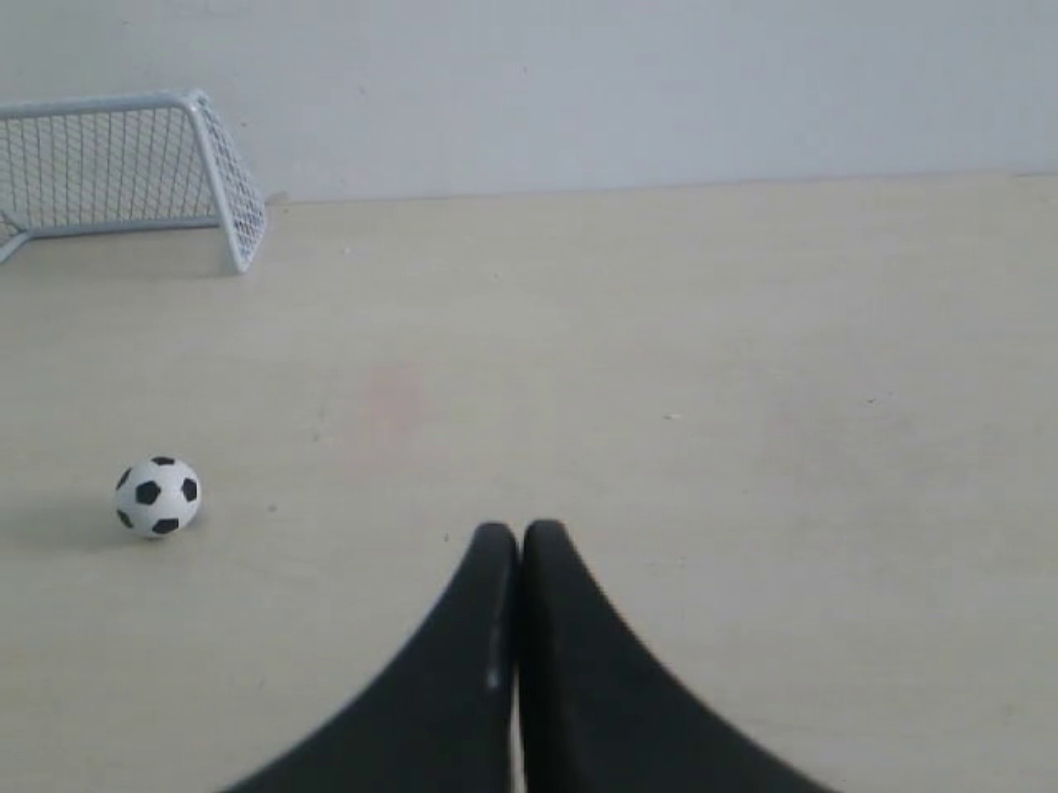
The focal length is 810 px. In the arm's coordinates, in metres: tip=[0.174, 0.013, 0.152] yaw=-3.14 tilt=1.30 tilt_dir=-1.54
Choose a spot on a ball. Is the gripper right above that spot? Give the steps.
Ball: at (159, 491)
Where the gripper would land: below the picture
Error right in the picture ≈ -0.169 m
Error up in the picture ≈ 0.176 m
Picture right, in the arm's axes = (cos(yaw), sin(yaw)) = (cos(-3.14), sin(-3.14)) = (-1.000, -0.002)
Picture up, in the arm's axes = (-sin(yaw), cos(yaw)) = (0.002, -1.000)
Move = error right × picture right + error up × picture up = -0.169 × (-1.000, -0.002) + 0.176 × (0.002, -1.000) = (0.169, -0.176) m
New position = tip + move = (0.174, 0.013) + (0.169, -0.176) = (0.343, -0.163) m
Length of the move = √(0.169² + (-0.176)²) = 0.244 m
Lined up (within 0.02 m)? 0.244 ≥ 0.02, so no
